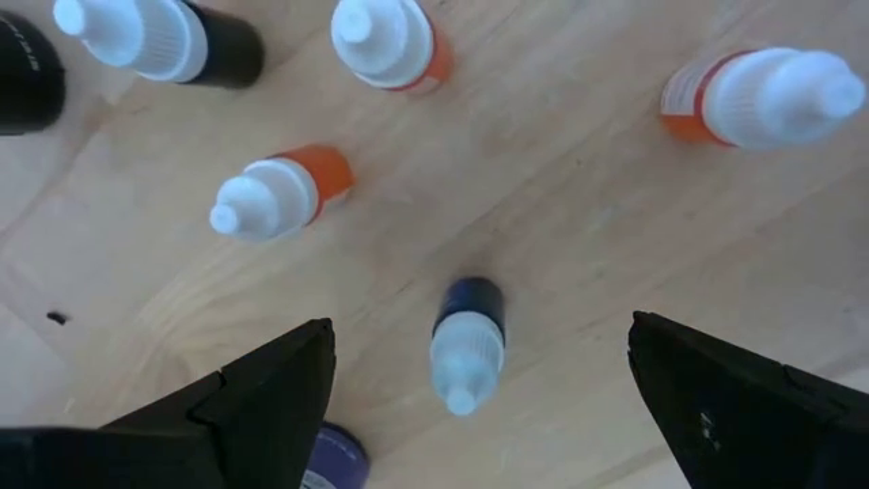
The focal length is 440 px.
gap fingertips the dark-bodied food coloring vial near (x=466, y=344): 10 mm
